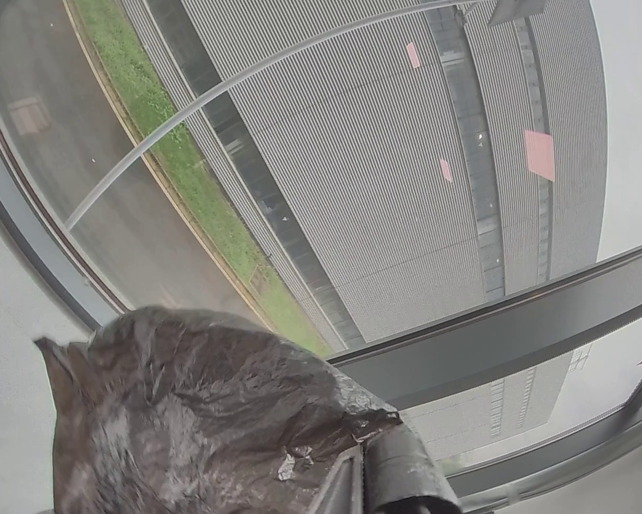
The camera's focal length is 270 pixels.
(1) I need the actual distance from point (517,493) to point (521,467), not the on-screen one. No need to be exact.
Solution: 275 millimetres
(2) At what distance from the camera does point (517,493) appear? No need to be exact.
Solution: 1119 millimetres
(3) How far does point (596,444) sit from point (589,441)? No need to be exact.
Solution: 75 millimetres
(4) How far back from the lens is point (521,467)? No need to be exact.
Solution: 1129 millimetres
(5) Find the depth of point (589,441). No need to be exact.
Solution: 998 millimetres
